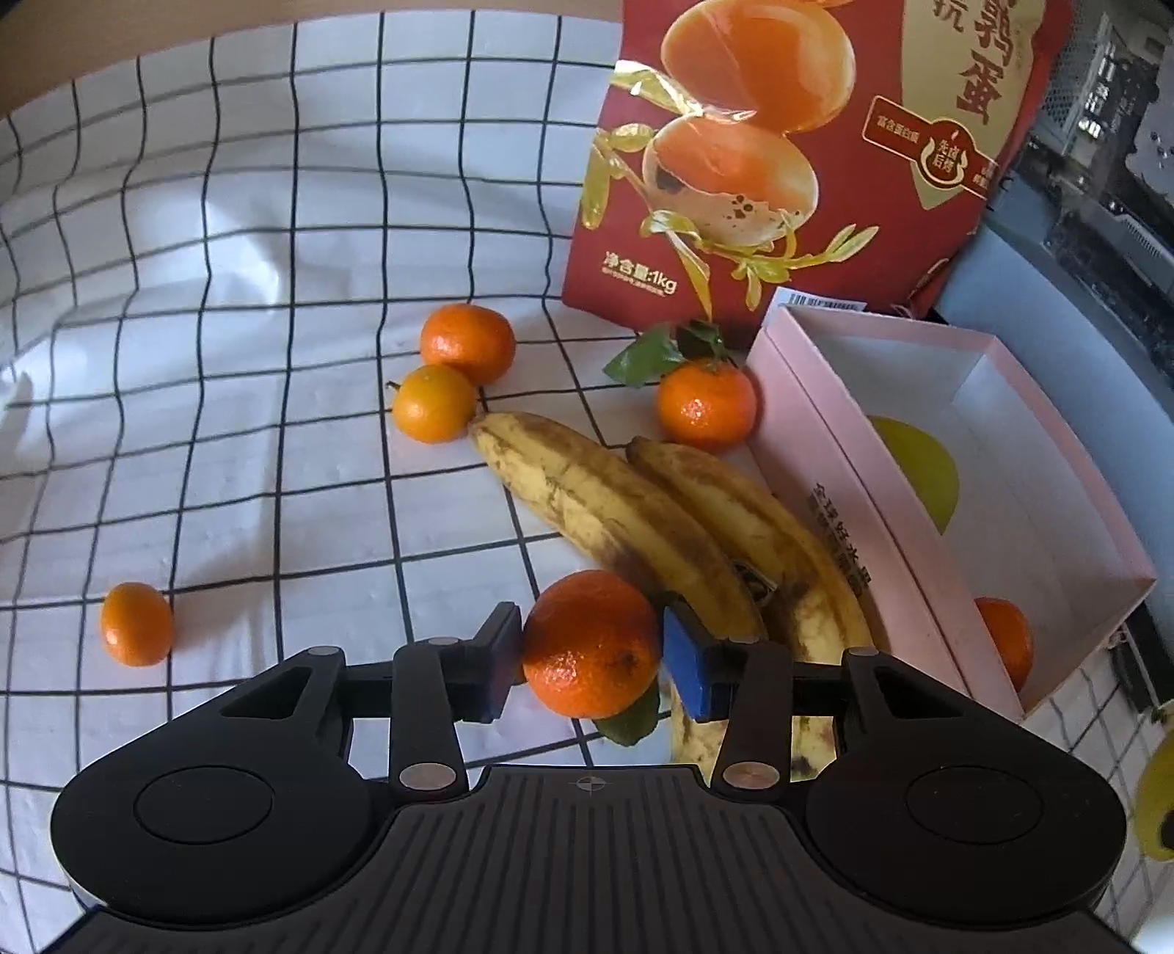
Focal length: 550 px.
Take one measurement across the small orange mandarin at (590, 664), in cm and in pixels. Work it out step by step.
True size ≈ 3.9 cm
Edge pixels: (584, 718), (601, 570)
Size in pixels = √((601 - 584)² + (718 - 570)²) = 149 px
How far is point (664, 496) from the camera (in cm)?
19.2
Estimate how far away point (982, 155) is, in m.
0.204
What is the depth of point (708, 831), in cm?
5.3
